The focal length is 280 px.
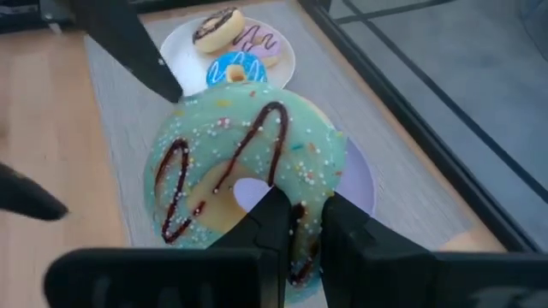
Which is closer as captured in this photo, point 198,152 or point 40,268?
point 198,152

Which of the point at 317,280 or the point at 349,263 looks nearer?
the point at 349,263

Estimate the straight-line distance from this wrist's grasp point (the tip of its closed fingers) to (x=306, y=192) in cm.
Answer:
1.5

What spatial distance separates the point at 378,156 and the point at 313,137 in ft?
0.973

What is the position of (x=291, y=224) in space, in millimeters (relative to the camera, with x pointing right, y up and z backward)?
(6, -23, -93)

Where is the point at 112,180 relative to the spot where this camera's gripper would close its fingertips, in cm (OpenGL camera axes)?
(-19.0, -1.1, -20.1)

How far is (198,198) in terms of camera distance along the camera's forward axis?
109mm

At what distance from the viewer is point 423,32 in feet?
7.147

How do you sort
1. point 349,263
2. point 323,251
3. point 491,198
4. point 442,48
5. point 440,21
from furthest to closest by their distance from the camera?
point 440,21
point 442,48
point 491,198
point 323,251
point 349,263

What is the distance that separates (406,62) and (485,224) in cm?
191.6

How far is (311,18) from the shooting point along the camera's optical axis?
527 mm

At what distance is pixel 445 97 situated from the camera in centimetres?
179.7

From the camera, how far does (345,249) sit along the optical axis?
69 mm

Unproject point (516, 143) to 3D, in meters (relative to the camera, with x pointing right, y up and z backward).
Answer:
(1.447, 0.066, -1.637)

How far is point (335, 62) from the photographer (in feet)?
1.521

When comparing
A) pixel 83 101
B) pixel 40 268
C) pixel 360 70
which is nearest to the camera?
pixel 40 268

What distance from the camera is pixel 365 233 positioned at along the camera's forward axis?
67mm

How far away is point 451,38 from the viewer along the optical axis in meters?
2.177

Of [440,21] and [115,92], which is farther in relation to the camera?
[440,21]

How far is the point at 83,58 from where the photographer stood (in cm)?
40.7

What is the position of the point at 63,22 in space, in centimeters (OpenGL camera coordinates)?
(-32.3, 20.3, -42.5)

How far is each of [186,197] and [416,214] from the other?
1.000ft

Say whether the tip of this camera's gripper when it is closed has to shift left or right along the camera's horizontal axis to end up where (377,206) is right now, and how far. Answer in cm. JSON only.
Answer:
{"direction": "right", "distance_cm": 11.2}

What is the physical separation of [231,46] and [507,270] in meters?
0.422

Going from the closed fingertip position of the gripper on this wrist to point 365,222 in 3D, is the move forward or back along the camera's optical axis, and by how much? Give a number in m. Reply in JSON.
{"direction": "back", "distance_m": 0.037}

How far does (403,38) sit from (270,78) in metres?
2.124

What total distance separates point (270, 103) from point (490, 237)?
0.356 m
